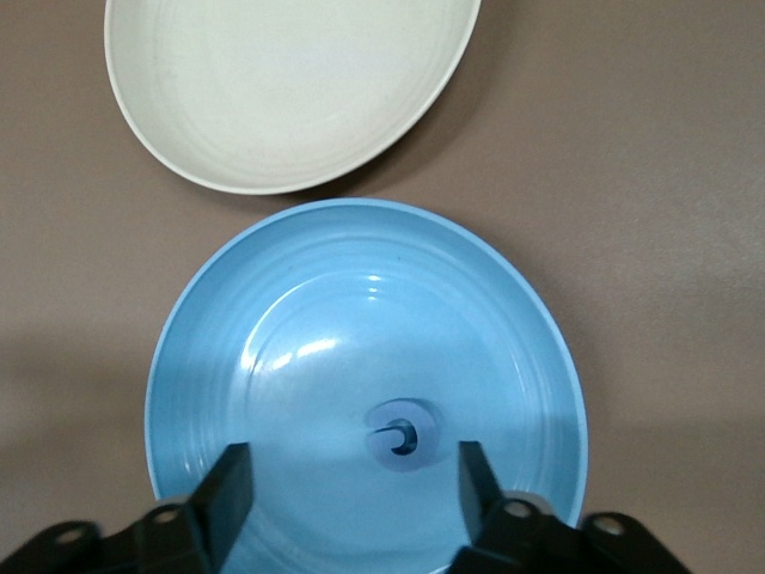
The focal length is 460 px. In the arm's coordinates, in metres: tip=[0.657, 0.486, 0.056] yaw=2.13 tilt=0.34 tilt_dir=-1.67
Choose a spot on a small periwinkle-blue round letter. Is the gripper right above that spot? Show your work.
Small periwinkle-blue round letter: pixel (403, 434)
Where the gripper would land: (387, 429)
Offset right in the image ~ 0.007 m
Offset up in the image ~ -0.002 m
Image right, in the arm's axes = (cos(yaw), sin(yaw)) = (cos(2.13), sin(2.13)) = (-0.531, 0.848)
Image up, in the arm's axes = (-sin(yaw), cos(yaw)) = (-0.848, -0.531)
Move = offset right * image right + offset up * image up = 0.007 * (-0.531, 0.848) + (-0.002) * (-0.848, -0.531) = (-0.002, 0.007) m
New position = tip + move = (0.657, 0.486) + (-0.002, 0.007) = (0.655, 0.493) m
Length of the move = sqrt((-0.002)**2 + 0.007**2) = 0.007 m
Lined up (within 0.02 m)? 0.007 < 0.02, so yes
